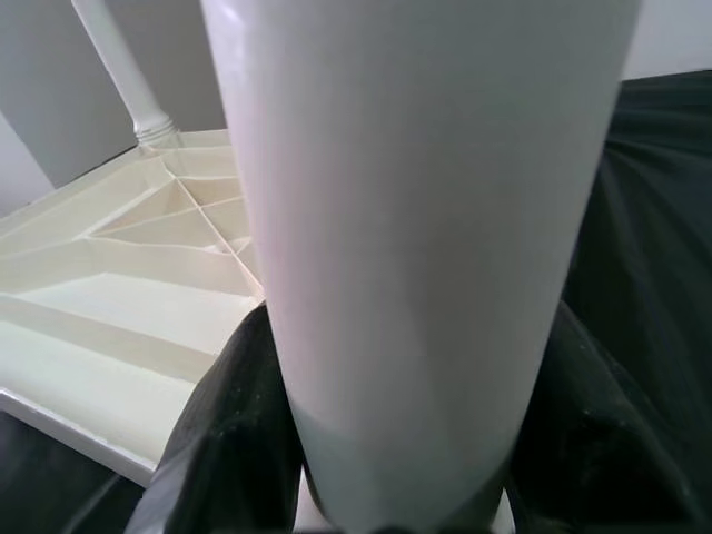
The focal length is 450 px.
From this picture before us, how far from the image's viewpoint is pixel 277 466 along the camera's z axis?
60mm

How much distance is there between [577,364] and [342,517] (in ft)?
0.133

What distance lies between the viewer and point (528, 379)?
0.058 metres

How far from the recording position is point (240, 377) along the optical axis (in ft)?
0.200

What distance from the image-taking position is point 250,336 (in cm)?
6.8

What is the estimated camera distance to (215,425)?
0.182 ft

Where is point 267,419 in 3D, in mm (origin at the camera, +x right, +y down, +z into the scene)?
(-11, 20, 58)

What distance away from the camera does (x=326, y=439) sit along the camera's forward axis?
0.198 ft

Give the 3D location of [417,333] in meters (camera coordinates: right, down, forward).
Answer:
(0.007, 0.008, 0.051)

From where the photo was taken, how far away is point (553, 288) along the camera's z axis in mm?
55

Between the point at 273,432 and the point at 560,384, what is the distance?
3.7 centimetres

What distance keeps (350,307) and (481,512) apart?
4.0 centimetres

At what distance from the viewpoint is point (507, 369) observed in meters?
0.055

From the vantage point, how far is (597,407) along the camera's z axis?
54mm

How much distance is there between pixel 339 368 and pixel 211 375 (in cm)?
2.1

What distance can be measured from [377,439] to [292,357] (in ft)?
0.049

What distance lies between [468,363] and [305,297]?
0.067ft

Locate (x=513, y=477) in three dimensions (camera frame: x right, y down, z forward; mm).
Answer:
(23, 32, 66)
